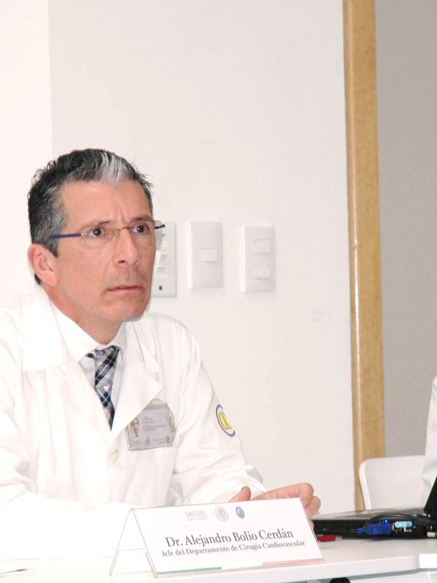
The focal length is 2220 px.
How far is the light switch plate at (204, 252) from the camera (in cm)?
668.0
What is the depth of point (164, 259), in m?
6.570
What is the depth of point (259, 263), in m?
6.840
